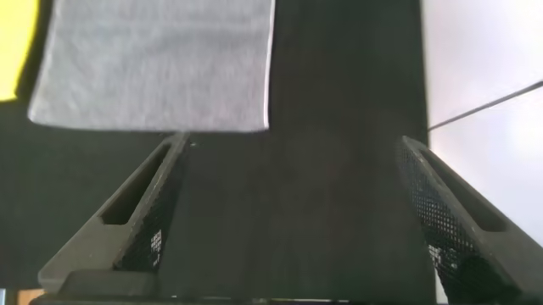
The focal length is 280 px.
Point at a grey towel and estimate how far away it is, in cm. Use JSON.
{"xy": [155, 66], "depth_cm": 39.9}
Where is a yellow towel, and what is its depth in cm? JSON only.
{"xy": [13, 37], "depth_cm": 40.3}
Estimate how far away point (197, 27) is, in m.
0.414
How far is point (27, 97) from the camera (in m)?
0.388
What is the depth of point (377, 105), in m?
0.401
